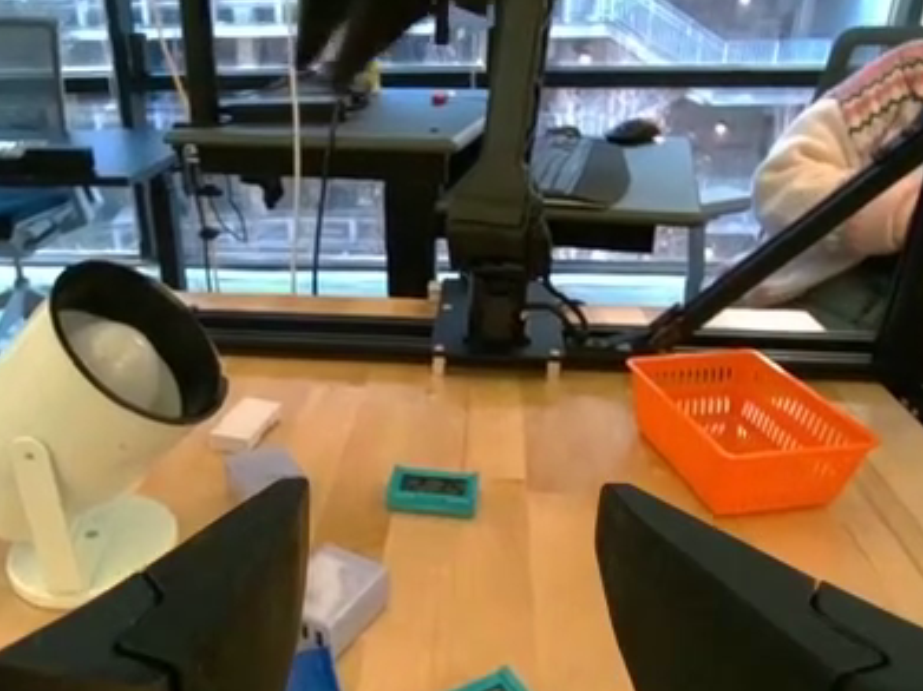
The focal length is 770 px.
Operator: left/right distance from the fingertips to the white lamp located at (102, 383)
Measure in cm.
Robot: That's 14.7cm to the left.
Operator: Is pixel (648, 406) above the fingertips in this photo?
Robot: Yes.
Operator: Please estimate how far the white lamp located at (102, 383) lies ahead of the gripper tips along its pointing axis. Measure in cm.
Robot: 25.5cm forward.
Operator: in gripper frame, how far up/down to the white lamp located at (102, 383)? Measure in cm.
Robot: The gripper should go 7.4cm down.
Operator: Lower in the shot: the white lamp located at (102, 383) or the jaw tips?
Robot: The jaw tips are lower in the shot.
